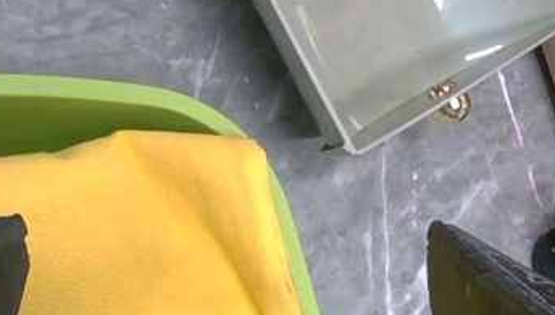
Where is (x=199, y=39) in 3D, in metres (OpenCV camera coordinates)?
(-0.044, -0.065, 0.382)

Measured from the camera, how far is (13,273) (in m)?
0.140

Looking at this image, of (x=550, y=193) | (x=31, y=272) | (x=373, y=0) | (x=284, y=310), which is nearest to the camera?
(x=31, y=272)

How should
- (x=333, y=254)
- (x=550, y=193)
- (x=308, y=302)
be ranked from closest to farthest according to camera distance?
(x=308, y=302) → (x=333, y=254) → (x=550, y=193)

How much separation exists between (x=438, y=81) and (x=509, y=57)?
44mm

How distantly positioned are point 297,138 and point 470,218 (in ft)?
0.421

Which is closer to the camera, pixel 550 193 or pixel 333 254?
pixel 333 254

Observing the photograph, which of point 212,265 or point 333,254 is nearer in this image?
point 212,265

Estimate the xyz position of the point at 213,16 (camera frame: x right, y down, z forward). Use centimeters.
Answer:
(-3.6, -7.9, 39.0)

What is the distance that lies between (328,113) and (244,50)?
10.9 centimetres

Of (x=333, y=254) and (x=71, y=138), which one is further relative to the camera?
(x=333, y=254)

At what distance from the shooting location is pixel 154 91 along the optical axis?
0.272 metres

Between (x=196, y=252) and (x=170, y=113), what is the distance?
0.055 m

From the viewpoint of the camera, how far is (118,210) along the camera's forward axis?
9.96 inches

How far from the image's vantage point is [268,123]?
1.276 feet

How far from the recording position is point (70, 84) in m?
0.256

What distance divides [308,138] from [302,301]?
14.1cm

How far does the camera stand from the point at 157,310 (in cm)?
24.9

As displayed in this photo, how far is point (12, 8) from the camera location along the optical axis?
0.336 m

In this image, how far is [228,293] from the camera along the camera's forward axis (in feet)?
0.853

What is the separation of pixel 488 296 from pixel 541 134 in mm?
412

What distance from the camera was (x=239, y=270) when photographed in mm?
259

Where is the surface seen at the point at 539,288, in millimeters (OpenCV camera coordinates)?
(39, 20, 106)
